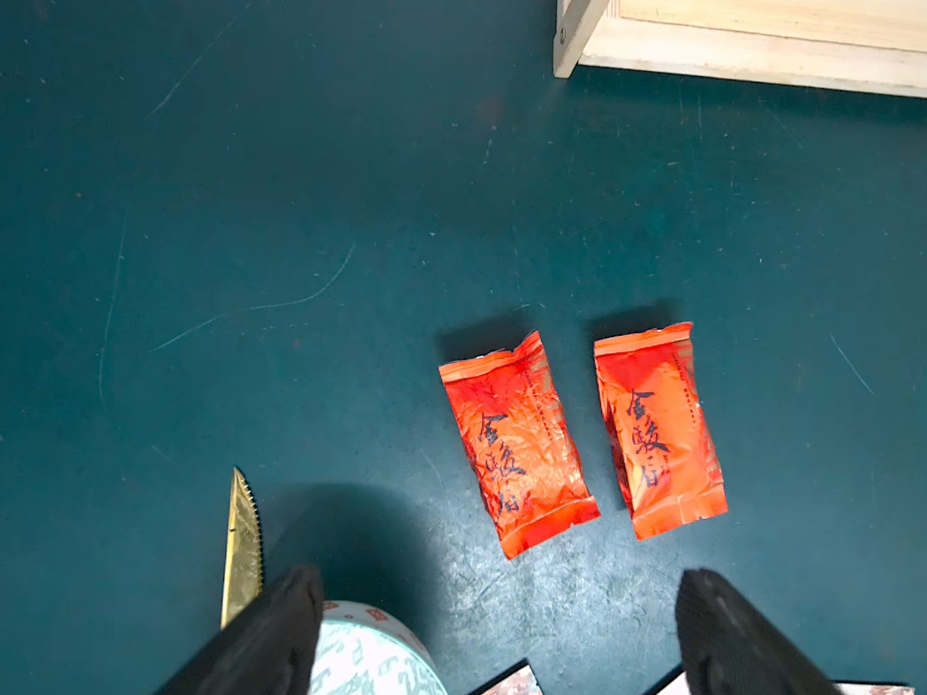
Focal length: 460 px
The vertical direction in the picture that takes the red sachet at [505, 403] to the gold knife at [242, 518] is down.
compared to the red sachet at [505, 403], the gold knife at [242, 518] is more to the left in this shot.
